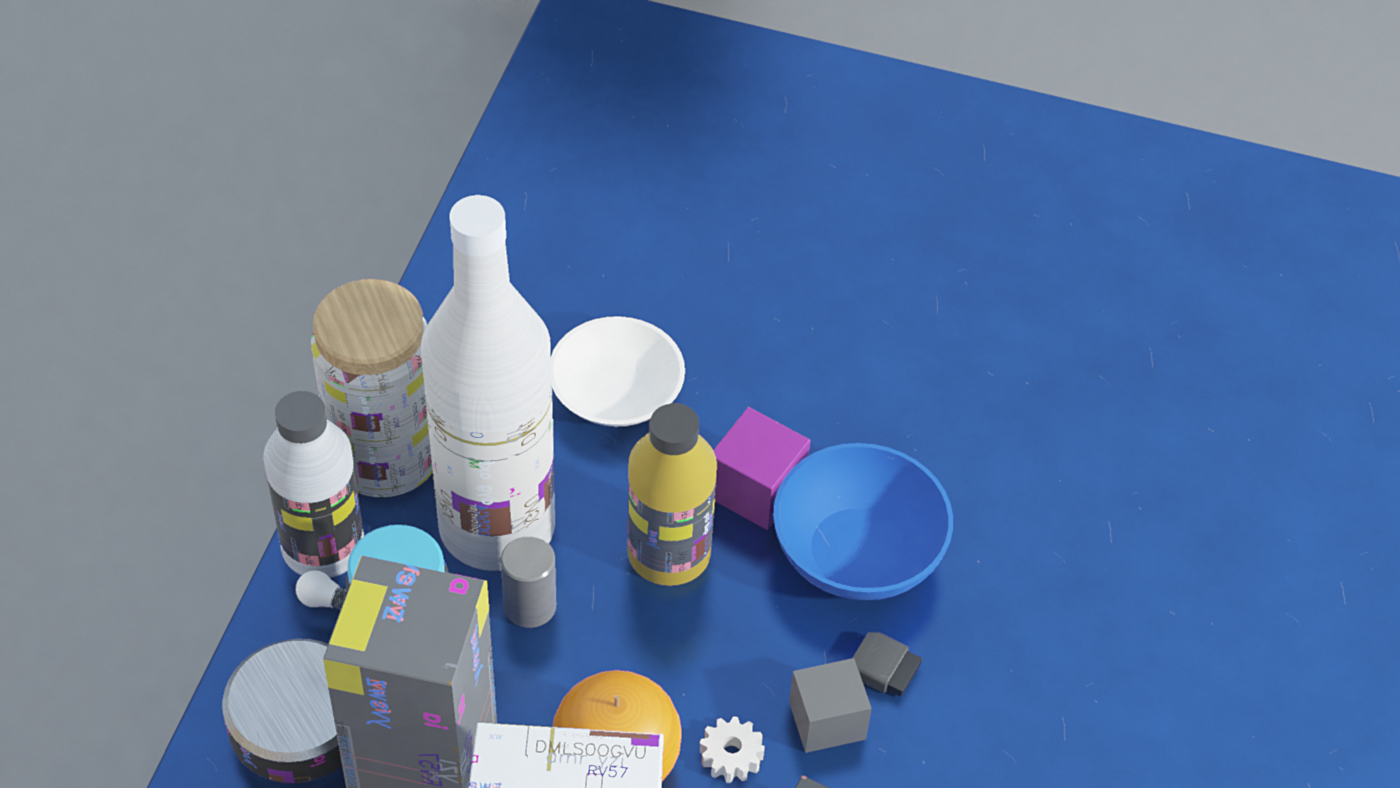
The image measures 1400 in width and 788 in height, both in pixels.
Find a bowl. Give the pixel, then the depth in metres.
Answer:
(616, 370), 1.611 metres

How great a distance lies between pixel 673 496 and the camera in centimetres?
143.3

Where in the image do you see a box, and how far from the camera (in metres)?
[410, 676], 1.235 metres

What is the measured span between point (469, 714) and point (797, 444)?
1.074 ft

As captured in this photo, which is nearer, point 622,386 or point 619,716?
point 619,716

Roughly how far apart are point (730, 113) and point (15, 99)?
1124mm

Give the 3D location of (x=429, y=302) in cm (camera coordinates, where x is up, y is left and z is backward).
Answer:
(6.4, 18.9, -164.7)

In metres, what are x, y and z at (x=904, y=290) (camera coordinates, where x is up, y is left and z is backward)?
(0.073, -0.145, -1.667)

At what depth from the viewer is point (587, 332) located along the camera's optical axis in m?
1.609

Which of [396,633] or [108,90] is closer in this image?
[396,633]

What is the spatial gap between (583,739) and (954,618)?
337mm

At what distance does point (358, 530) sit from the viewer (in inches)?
58.94

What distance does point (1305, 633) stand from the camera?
1.505m

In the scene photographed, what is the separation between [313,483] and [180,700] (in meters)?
0.777

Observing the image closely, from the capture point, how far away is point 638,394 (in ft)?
5.245

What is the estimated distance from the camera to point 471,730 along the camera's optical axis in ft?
4.318

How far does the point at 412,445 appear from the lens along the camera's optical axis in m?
1.507

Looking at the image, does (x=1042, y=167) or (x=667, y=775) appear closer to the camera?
(x=667, y=775)

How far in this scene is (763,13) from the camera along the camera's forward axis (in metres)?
2.695
